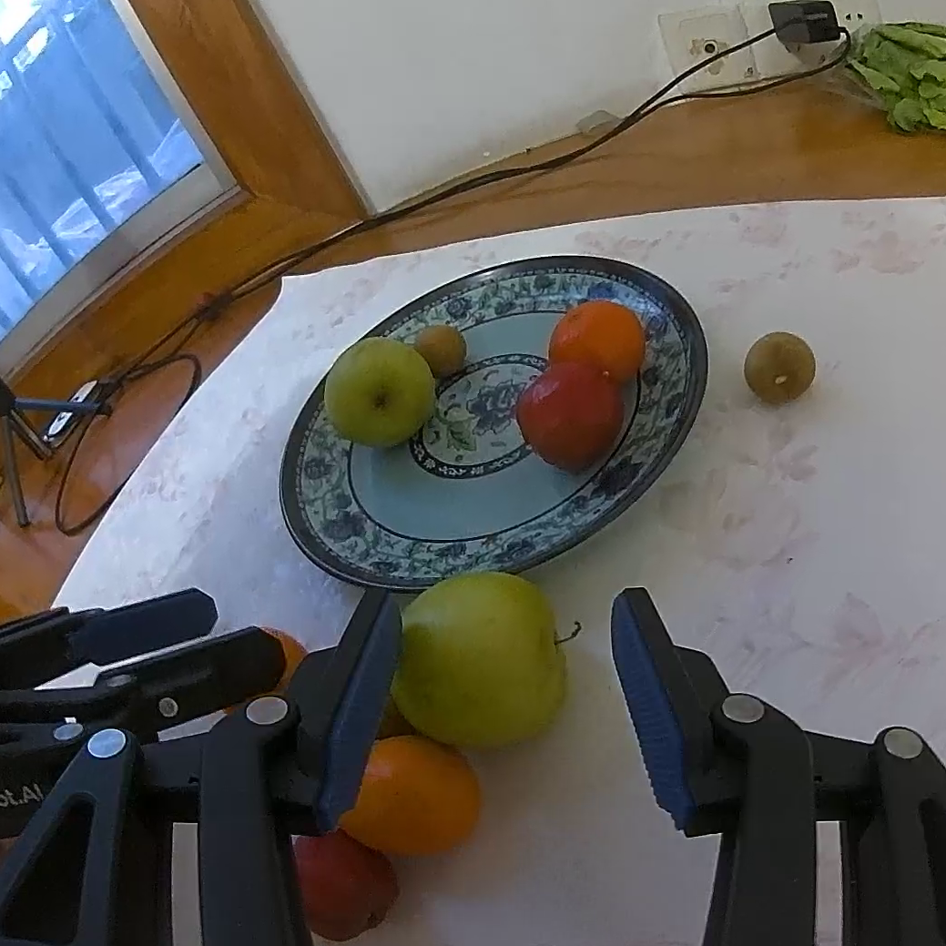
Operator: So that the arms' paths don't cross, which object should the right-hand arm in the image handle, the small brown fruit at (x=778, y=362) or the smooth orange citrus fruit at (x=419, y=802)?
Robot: the small brown fruit
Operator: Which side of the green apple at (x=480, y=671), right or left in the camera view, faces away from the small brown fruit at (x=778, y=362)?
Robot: left
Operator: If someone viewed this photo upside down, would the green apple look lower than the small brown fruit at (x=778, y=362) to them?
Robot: no
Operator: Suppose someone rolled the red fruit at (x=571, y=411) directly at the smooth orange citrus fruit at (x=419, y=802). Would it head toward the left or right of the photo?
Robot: left
